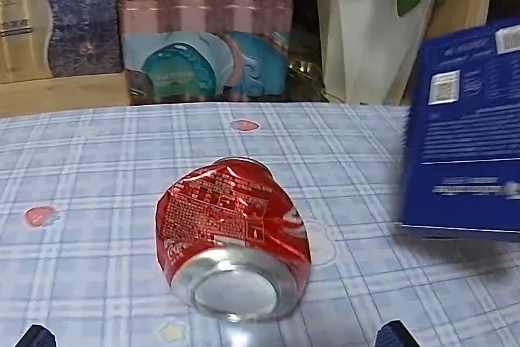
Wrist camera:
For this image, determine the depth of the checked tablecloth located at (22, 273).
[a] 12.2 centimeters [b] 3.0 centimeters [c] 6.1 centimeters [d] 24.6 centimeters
[d] 24.6 centimeters
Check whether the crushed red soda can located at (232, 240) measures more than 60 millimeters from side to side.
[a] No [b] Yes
[b] Yes
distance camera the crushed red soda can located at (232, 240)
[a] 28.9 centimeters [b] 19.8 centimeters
[b] 19.8 centimeters
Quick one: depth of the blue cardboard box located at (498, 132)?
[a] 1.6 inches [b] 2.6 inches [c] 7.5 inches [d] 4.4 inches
[c] 7.5 inches
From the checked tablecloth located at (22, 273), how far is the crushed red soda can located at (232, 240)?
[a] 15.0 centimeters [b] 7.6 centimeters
[a] 15.0 centimeters
